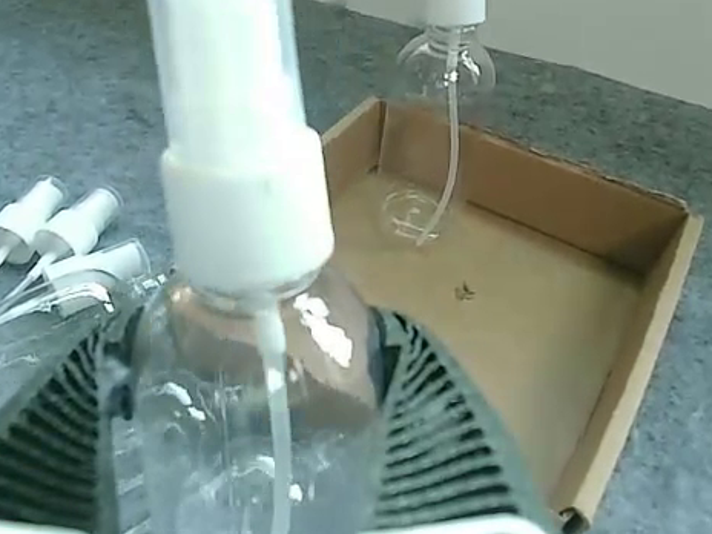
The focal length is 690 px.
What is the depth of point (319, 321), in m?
0.104
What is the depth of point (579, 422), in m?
0.249
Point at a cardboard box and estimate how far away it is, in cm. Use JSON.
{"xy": [550, 280], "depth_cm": 30.3}
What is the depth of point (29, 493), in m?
0.082
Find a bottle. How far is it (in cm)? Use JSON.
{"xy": [444, 71], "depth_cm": 27.0}
